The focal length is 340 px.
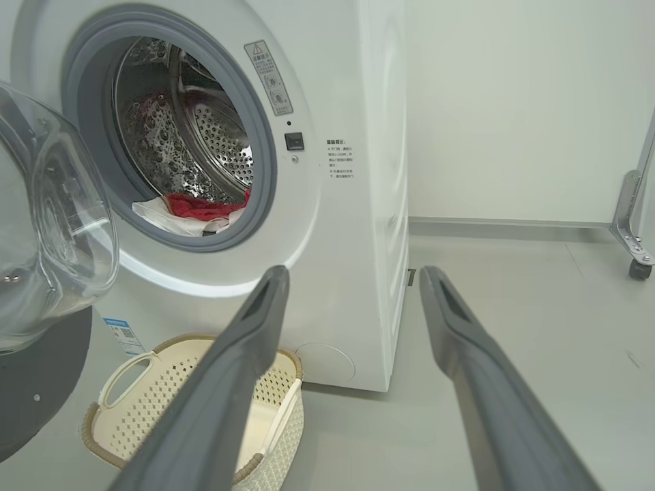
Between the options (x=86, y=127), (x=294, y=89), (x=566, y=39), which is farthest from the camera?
(x=566, y=39)

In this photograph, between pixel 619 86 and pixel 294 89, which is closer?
pixel 294 89

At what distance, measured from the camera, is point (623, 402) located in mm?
479

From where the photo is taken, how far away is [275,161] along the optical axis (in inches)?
16.64

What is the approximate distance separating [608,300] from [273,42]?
82.1 cm

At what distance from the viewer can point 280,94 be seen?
381 millimetres

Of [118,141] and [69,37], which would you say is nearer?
[69,37]

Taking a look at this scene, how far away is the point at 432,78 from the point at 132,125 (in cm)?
65.5

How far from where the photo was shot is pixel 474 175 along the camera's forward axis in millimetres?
891

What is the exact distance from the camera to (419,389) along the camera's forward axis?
0.564 metres

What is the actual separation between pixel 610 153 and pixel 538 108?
0.205 m

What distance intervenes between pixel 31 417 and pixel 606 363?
810 millimetres

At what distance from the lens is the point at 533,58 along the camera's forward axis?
0.739 meters

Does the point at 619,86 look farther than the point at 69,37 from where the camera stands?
Yes

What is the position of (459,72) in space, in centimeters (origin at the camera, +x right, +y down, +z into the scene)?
(30.7, -40.2, 79.7)

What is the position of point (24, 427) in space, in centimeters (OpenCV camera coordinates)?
(-26.7, 16.0, 28.2)

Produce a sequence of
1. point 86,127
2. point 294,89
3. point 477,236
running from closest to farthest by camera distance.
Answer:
point 294,89, point 86,127, point 477,236

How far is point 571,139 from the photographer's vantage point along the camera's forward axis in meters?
0.784

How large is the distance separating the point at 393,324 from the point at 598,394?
0.349 m

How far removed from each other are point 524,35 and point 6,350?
0.992 meters

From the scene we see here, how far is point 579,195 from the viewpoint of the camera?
0.834m

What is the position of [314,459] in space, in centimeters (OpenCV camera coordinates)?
(-2.0, 32.0, 47.8)

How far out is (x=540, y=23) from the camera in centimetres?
71.0
